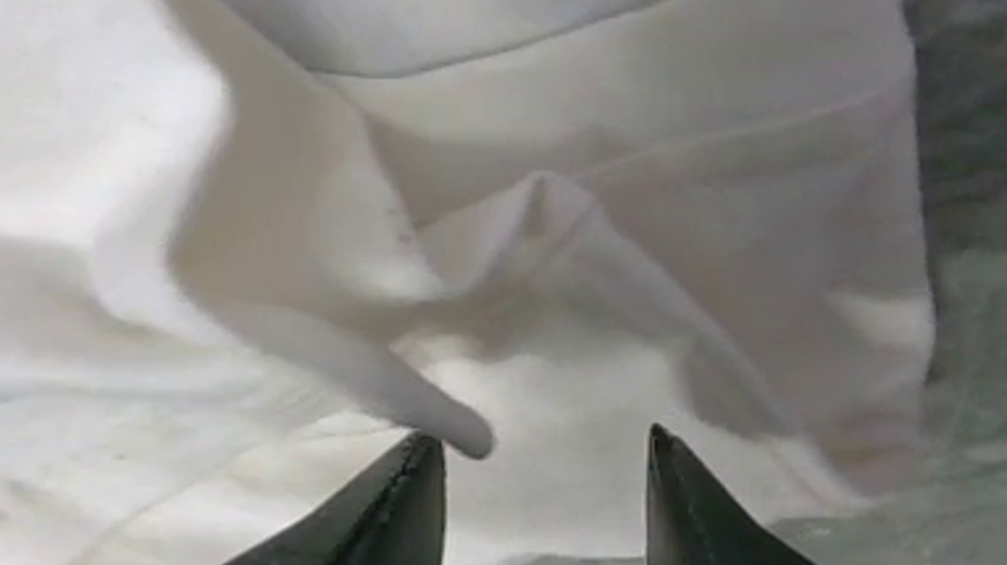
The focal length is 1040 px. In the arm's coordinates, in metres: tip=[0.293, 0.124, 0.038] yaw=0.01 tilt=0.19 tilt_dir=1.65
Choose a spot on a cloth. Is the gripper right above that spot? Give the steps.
Cloth: at (237, 90)
Spot straight below the gripper: (546, 390)
Error right in the picture ≈ -0.036 m
Error up in the picture ≈ 0.052 m
Picture right, in the arm's axes = (cos(yaw), sin(yaw)) = (cos(0.01), sin(0.01)) = (1.000, 0.010)
Picture up, in the arm's axes = (-sin(yaw), cos(yaw)) = (-0.010, 1.000)
Move = error right × picture right + error up × picture up = -0.036 × (1.000, 0.010) + 0.052 × (-0.010, 1.000) = (-0.037, 0.052) m
Goal = tip + move = (0.293, 0.124) + (-0.037, 0.052) = (0.256, 0.176) m
Length of the move = √((-0.037)² + 0.052²) = 0.064 m
Lined up (within 0.02 m)? 0.064 ≥ 0.02, so no
